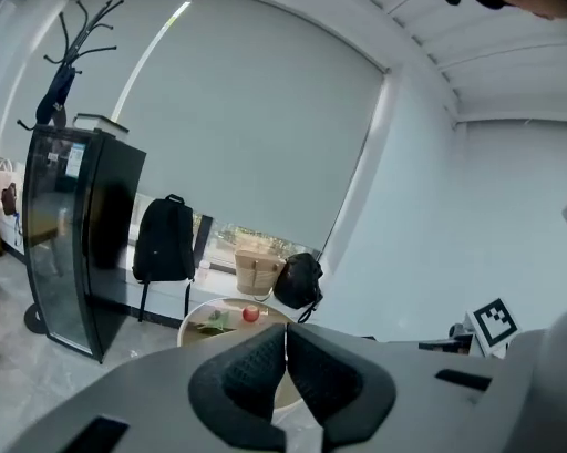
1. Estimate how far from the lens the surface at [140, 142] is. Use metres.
0.837
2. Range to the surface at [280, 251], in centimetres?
134.1
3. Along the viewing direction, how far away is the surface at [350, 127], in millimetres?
1209
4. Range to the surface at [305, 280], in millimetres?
1015
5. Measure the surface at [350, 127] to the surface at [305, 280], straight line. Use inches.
48.0
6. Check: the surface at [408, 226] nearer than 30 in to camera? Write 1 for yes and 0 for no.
0
